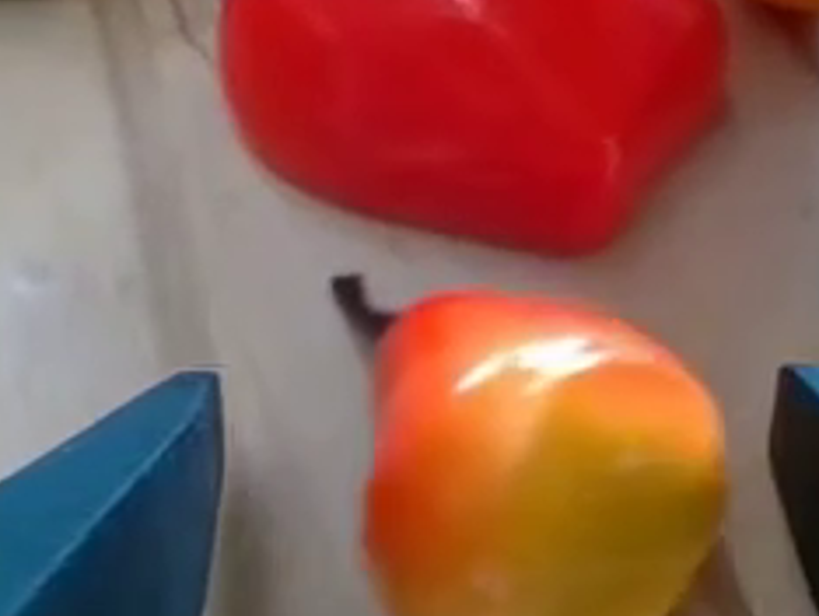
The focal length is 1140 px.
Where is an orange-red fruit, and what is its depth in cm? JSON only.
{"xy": [544, 484], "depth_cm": 8.5}
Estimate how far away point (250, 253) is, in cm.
13.0
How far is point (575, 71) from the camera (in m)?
0.118
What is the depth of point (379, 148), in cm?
12.3
